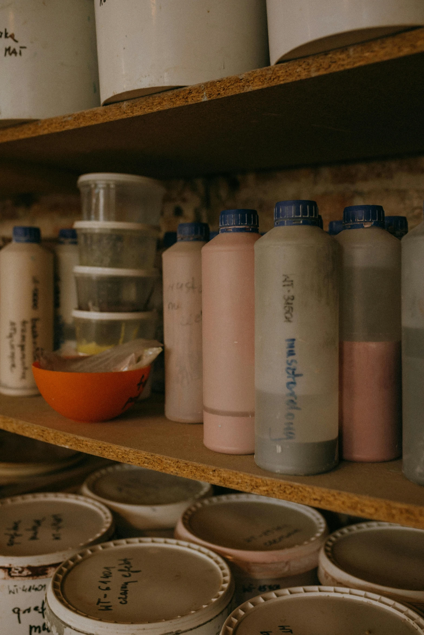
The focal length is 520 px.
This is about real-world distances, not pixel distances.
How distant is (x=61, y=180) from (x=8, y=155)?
247 mm

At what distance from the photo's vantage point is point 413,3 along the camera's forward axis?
582mm

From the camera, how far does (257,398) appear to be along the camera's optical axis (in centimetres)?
72

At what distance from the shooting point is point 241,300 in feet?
2.50

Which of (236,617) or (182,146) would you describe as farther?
(182,146)

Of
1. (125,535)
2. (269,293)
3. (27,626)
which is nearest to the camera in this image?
(269,293)

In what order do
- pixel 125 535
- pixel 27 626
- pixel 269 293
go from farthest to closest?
1. pixel 125 535
2. pixel 27 626
3. pixel 269 293

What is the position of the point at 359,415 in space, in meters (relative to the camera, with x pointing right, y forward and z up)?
(0.21, 0.73, -0.14)

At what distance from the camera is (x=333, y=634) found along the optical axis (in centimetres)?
75

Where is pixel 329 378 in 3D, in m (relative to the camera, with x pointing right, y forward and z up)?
(0.16, 0.69, -0.08)

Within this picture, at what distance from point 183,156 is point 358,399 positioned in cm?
67

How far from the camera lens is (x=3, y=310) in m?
1.21

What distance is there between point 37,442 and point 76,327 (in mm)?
573

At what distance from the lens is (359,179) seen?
1128 mm

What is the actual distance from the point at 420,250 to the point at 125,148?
67 centimetres

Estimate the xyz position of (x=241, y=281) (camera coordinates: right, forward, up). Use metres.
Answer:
(0.04, 0.76, 0.05)

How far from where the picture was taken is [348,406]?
73 cm

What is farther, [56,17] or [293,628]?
[56,17]

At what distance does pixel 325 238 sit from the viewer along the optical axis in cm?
68

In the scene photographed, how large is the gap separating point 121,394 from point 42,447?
74 cm

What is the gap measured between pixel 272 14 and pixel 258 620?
0.87 m

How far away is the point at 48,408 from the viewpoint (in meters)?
1.08
